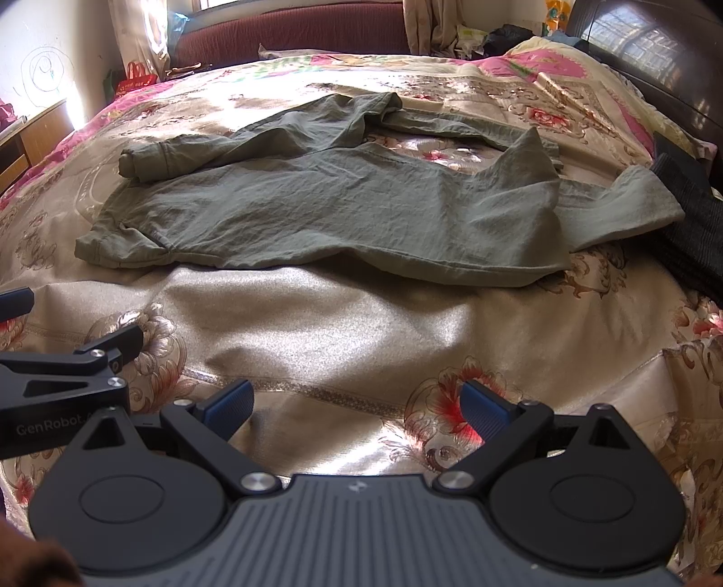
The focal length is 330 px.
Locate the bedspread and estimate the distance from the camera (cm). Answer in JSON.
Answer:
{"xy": [316, 324], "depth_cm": 19.3}

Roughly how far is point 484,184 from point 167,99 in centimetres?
85.9

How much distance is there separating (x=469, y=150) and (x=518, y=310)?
262 millimetres

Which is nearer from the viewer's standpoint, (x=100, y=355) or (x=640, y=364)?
(x=100, y=355)

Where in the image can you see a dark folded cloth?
(691,225)

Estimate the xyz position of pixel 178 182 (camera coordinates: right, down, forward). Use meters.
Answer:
(-0.195, -0.135, 0.322)

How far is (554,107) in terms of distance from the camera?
0.555 meters

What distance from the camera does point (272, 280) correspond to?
8.33 inches

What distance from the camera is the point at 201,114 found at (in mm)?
550

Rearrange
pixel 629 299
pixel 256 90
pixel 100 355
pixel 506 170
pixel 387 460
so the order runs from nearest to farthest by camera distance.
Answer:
pixel 100 355 < pixel 387 460 < pixel 629 299 < pixel 506 170 < pixel 256 90

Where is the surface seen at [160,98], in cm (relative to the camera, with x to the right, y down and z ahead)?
(-60.5, -64.0, 77.9)

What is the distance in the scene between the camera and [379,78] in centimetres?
67.3

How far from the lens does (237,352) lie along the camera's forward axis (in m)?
0.182

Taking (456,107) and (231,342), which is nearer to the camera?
(231,342)

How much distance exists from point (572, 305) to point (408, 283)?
121 millimetres

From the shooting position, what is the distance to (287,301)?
203mm

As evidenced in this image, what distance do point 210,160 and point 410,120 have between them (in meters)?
0.278

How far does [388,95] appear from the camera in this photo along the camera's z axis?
421 millimetres

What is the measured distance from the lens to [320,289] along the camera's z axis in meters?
0.209
